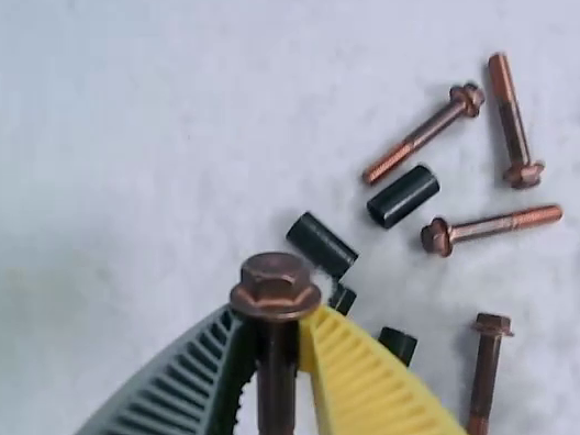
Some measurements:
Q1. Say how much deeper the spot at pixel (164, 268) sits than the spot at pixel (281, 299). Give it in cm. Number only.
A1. 13.8

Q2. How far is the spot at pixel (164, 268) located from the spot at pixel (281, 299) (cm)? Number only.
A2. 15.1

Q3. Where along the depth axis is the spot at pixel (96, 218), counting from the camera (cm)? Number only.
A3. 25.4

